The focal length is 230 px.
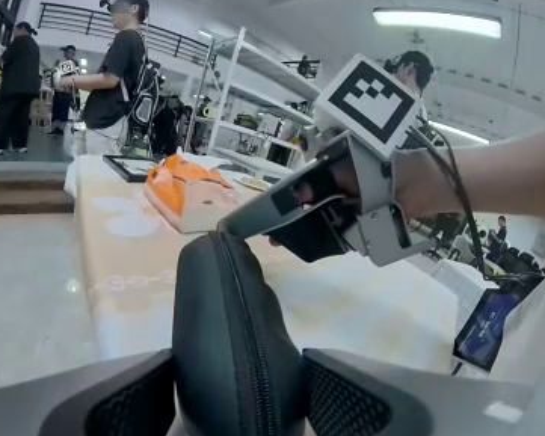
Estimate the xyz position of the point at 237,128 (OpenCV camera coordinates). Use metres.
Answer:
(-0.358, -0.972, 2.390)

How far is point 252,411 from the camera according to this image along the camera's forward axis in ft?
0.232

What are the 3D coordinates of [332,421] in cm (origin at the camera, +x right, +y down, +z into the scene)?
(2.8, 8.3, 7.3)

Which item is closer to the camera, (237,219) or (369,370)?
(369,370)

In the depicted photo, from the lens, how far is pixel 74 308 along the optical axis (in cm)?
79.0

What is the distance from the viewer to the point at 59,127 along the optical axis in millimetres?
2956

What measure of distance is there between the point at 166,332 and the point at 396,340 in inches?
9.51

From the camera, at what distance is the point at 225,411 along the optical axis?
0.230 feet

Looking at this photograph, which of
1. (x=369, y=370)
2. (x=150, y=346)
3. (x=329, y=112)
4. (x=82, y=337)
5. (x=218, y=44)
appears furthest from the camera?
(x=218, y=44)

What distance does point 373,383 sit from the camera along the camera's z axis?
65 millimetres

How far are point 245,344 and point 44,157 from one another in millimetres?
3091

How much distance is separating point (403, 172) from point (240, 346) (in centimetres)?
17.1

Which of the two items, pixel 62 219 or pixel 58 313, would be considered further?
pixel 62 219

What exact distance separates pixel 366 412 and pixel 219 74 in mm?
2967

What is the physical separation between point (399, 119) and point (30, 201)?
2.370 metres

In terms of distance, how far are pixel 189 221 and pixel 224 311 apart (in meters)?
0.202

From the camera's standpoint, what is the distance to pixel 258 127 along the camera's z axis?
9.691ft

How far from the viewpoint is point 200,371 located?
3.21 inches

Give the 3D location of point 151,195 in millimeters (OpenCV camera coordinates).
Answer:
(-186, -39, 324)

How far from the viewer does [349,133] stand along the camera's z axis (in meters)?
0.154

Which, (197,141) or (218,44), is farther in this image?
(197,141)

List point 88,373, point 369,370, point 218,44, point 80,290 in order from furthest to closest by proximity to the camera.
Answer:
point 218,44 > point 80,290 > point 369,370 > point 88,373

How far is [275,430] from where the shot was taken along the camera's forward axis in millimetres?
68
